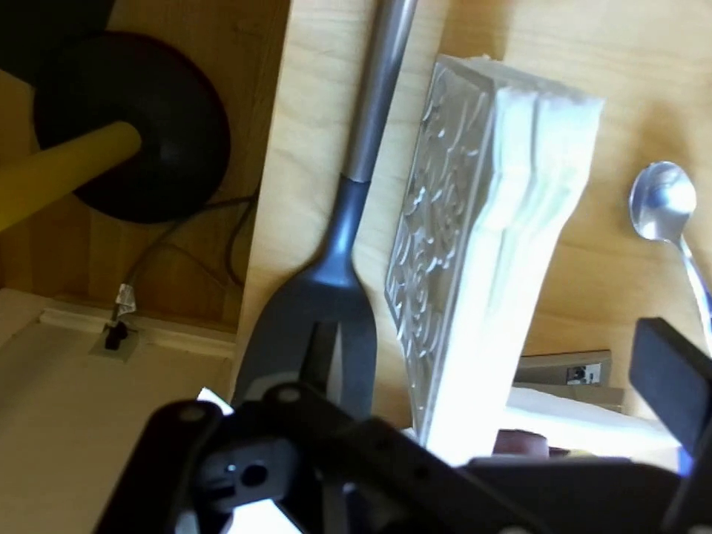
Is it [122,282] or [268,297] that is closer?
[268,297]

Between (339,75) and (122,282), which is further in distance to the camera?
(122,282)

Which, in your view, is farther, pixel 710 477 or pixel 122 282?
pixel 122 282

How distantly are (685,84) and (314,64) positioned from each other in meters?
0.215

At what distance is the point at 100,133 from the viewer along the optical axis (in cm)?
91.0

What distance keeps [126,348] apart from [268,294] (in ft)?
2.880

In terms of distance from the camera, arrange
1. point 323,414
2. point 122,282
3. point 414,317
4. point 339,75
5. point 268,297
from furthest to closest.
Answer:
point 122,282
point 268,297
point 339,75
point 414,317
point 323,414

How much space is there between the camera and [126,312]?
1.112m

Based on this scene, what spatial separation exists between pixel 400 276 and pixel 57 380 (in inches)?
36.28

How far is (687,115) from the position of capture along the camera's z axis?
1.035ft

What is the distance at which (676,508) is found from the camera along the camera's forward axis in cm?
7.2

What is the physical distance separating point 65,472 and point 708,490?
94.6 cm

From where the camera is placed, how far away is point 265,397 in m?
0.115

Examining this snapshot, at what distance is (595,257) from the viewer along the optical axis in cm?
35.7

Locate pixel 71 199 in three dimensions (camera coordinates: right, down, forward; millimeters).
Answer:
(-564, -135, 1121)

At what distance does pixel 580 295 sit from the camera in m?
0.370

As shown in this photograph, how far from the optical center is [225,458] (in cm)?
10.9

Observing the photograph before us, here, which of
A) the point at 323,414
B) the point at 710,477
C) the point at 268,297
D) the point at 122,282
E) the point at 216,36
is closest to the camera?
the point at 710,477

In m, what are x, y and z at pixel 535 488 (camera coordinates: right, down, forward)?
(0.029, 0.036, 0.087)

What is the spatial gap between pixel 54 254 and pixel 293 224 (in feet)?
3.337

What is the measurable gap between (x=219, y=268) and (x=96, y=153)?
0.372 m

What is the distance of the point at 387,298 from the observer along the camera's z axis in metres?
0.353

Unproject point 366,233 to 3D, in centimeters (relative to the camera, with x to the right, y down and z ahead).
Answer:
(0.7, -2.1, 34.9)
